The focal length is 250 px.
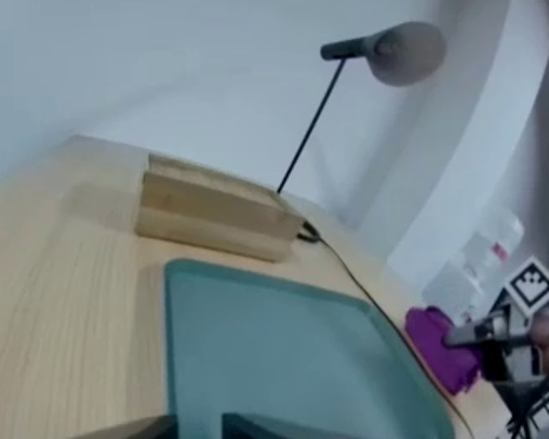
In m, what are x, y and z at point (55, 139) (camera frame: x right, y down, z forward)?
(-0.630, -0.302, 0.601)

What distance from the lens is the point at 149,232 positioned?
28.6cm

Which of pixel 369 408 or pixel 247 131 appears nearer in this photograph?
pixel 369 408

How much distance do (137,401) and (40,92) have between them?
2.887 feet

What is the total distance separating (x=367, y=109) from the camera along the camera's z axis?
111.0 cm

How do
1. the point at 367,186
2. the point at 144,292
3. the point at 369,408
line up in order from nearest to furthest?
the point at 144,292, the point at 369,408, the point at 367,186

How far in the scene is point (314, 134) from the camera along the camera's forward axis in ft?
3.459

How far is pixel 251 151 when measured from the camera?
957 mm

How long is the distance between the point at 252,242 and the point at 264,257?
0.119 ft

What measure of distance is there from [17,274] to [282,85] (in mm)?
960

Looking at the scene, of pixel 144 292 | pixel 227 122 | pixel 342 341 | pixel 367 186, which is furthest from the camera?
pixel 367 186

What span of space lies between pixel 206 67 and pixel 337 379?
0.876 meters

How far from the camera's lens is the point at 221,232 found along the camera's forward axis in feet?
1.084

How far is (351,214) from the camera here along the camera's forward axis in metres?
1.299

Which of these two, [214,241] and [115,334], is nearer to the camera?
[115,334]

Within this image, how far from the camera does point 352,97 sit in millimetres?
1059

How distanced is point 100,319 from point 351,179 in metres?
1.197

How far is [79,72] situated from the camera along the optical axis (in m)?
0.580

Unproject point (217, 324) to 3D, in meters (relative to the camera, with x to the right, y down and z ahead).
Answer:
(-0.048, 0.096, 0.215)

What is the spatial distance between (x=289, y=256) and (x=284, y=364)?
25.3cm

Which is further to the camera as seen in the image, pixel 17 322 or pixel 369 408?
pixel 369 408

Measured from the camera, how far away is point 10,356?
78 millimetres

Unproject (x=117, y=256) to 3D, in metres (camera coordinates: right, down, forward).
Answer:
(-0.159, 0.031, 0.224)
